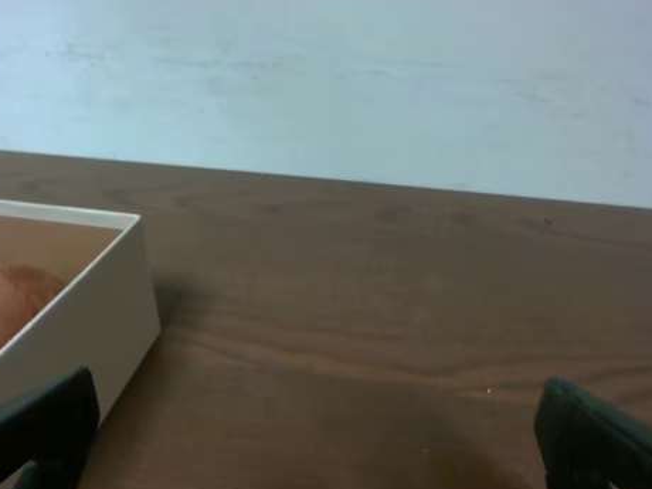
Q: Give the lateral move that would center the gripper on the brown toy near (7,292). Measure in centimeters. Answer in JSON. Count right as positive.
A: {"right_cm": -16.4}
